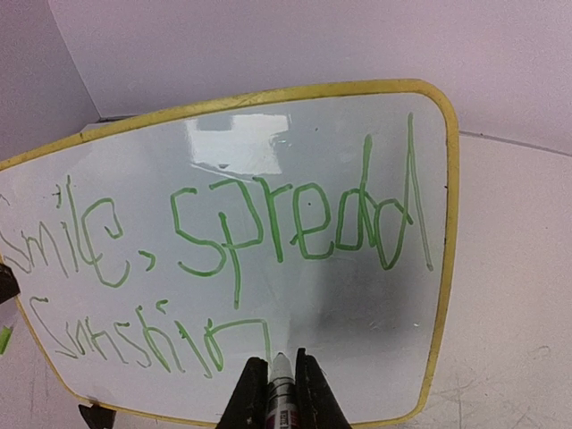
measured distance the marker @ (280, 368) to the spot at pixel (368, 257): 7.0 cm
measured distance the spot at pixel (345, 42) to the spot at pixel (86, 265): 41.6 cm
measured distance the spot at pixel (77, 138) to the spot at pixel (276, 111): 10.3 cm
